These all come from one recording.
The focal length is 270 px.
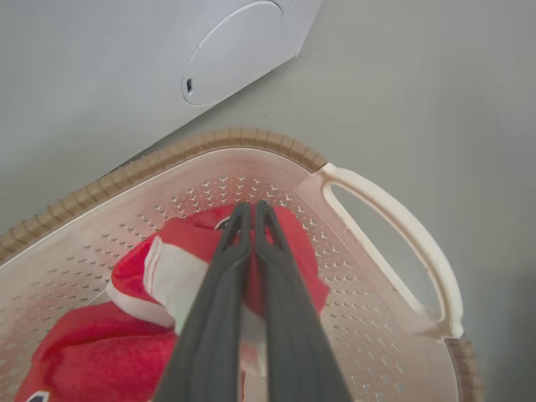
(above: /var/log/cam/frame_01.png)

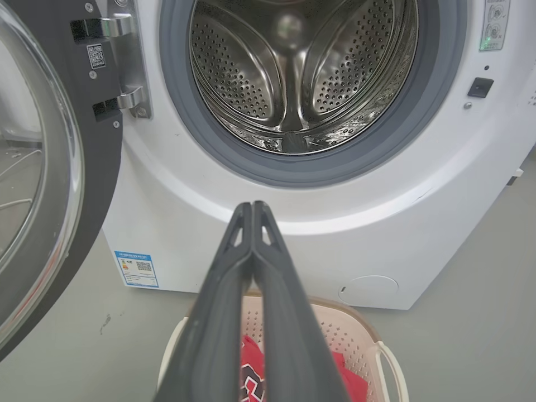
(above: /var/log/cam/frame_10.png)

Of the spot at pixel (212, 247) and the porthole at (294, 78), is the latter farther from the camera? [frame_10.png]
Yes.
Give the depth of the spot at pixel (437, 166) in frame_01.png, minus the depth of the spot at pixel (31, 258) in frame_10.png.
14.5 centimetres.
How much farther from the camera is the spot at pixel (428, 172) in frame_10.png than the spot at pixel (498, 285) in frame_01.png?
5.7 centimetres.
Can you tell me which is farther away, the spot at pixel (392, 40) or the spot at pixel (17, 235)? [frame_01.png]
The spot at pixel (392, 40).
